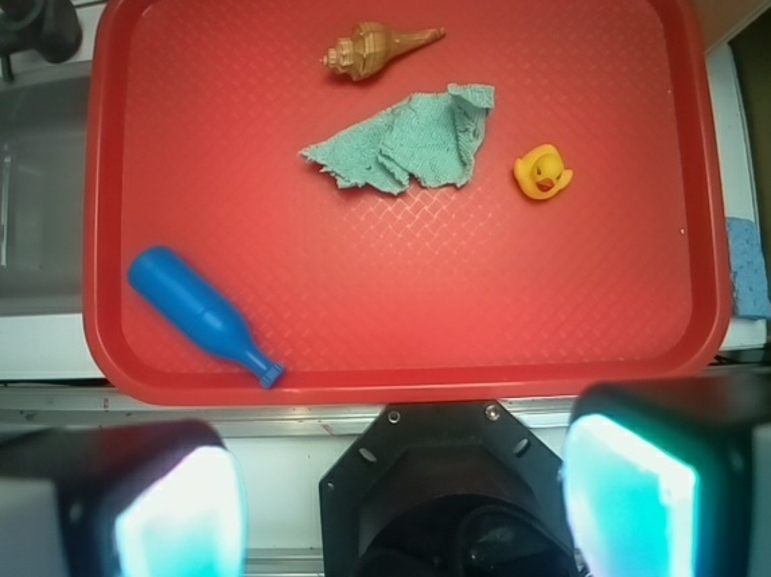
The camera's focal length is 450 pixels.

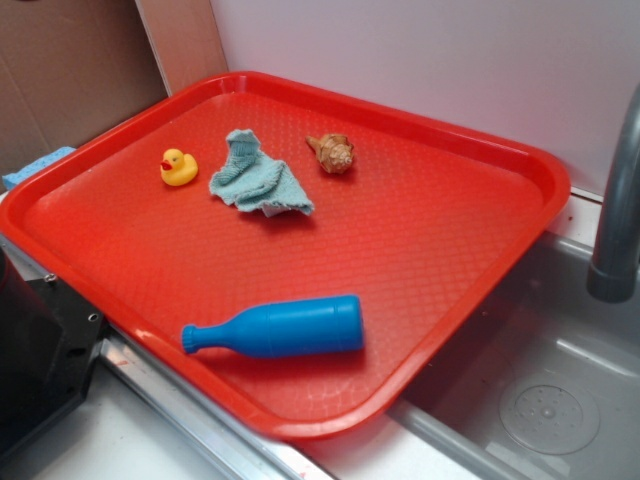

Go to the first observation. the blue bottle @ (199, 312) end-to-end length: 11.2 centimetres
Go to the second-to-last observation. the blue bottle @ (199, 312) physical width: 3.1 centimetres
